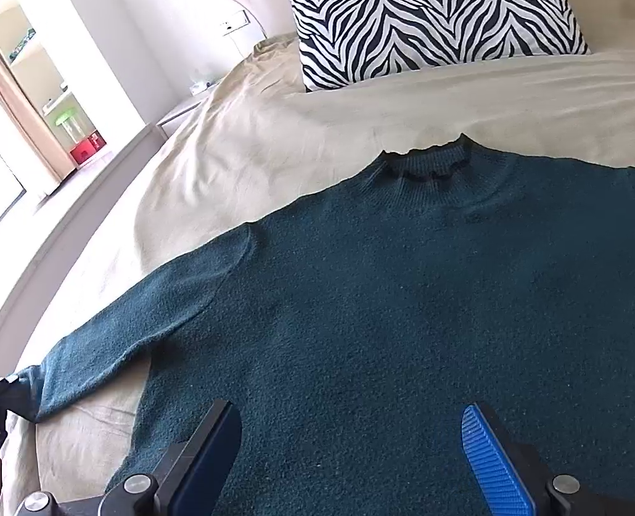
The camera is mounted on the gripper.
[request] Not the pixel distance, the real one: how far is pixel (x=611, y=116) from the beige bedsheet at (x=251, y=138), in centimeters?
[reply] 57.3 centimeters
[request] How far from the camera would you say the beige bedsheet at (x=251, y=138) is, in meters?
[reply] 0.670 meters
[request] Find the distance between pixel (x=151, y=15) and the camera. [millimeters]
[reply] 1782 millimeters
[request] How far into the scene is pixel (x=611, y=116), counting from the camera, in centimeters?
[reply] 34.3 centimeters
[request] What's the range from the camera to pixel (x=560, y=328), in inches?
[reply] 7.9 inches
